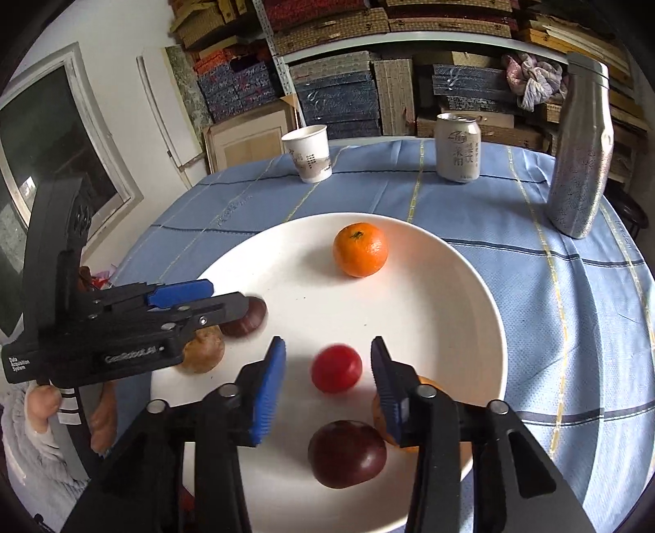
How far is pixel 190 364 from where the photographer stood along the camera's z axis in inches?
6.20

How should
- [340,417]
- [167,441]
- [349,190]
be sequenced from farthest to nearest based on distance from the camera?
1. [349,190]
2. [340,417]
3. [167,441]

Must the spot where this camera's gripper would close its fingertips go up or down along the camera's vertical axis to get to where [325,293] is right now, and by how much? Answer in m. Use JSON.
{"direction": "up", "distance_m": 0.025}

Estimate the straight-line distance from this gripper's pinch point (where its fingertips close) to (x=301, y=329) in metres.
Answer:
0.07

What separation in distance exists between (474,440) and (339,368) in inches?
3.39

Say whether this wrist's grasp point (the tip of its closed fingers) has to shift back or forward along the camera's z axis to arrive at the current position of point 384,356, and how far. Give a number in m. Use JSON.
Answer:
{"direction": "back", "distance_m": 0.030}

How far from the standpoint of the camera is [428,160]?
352 millimetres

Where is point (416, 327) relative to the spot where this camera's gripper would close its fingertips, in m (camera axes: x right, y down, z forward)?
(0.061, -0.003, 0.041)

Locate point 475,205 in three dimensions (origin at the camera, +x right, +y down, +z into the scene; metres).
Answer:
(0.176, -0.089, 0.257)

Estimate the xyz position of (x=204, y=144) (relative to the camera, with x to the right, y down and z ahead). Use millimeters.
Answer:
(-781, -846, 1281)

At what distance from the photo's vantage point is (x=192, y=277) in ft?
0.95

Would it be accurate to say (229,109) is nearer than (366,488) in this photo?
No

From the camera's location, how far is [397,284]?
0.649ft

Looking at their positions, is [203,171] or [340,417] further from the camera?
[203,171]

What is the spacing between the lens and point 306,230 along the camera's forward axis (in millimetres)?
241

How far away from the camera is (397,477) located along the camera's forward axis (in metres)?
0.10

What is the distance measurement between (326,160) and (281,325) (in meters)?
0.28

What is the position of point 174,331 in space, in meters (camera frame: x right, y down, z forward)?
(-0.071, 0.024, 0.099)

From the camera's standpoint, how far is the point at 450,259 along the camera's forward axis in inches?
6.71

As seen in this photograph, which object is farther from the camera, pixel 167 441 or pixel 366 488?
pixel 366 488

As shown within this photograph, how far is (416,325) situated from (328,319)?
0.220 feet

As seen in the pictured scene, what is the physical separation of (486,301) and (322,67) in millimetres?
1260

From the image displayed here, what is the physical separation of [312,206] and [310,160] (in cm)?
8.4

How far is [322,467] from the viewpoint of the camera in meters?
0.10

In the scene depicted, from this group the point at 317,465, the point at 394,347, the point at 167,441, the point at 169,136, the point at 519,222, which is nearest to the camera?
the point at 167,441

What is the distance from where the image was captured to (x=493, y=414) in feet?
0.20

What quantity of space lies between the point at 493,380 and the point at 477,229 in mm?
176
